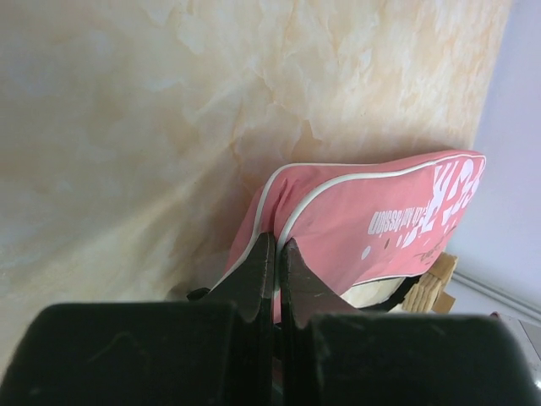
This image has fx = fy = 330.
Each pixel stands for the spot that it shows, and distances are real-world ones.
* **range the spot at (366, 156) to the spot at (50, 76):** 0.239m
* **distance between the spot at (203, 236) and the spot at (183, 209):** 0.024m
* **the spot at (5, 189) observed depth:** 0.102m
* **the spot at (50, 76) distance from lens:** 0.099m
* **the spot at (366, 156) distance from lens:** 0.287m
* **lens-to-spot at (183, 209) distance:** 0.158m
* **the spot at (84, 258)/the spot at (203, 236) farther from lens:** the spot at (203, 236)
